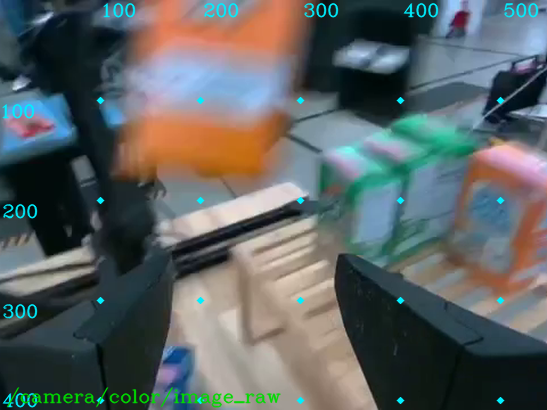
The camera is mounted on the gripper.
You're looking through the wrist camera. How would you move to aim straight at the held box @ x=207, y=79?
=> 1.4 centimeters to the left, 5.3 centimeters up
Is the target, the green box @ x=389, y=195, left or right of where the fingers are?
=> Right
